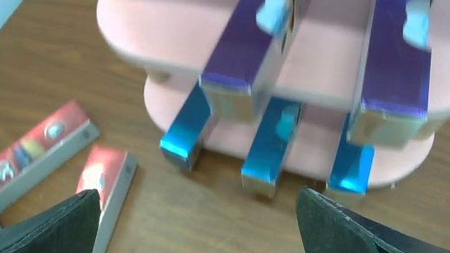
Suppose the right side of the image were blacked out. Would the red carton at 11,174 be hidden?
No.

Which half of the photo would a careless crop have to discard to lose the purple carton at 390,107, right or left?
Right.

